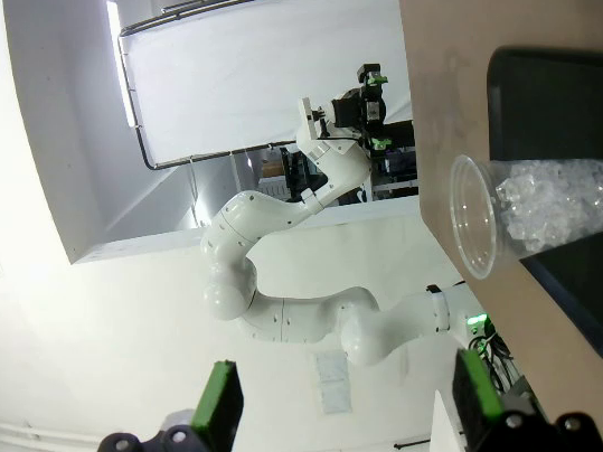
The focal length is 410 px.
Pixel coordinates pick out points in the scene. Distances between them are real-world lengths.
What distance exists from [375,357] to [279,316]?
0.236 meters

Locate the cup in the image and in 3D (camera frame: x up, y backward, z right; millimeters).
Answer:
[540,212], at (11, -243, 167)

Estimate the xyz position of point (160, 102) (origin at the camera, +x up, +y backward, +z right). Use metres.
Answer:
(0.782, -2.322, -0.891)

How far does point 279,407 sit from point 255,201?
2092 mm

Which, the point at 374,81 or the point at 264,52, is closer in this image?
the point at 374,81

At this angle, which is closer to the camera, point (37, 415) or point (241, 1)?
point (241, 1)

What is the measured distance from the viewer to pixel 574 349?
355 millimetres

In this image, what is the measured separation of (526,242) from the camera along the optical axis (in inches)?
9.97

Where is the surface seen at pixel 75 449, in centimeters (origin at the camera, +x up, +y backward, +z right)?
(-195.1, -273.1, -203.5)

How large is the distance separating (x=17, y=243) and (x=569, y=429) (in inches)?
108.15

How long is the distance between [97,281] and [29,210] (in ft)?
2.013

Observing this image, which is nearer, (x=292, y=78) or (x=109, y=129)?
(x=292, y=78)

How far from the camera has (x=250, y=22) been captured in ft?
7.019

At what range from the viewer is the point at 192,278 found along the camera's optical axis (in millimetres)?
2138

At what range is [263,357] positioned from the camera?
2330mm

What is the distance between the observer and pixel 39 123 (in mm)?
1976

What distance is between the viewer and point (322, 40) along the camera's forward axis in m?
2.150

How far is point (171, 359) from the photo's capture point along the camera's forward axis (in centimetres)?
234.6
